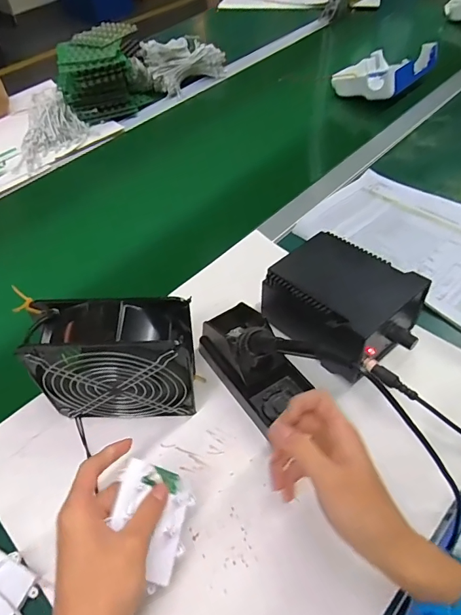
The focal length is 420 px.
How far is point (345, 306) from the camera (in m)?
0.448
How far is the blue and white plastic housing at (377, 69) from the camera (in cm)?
88.5
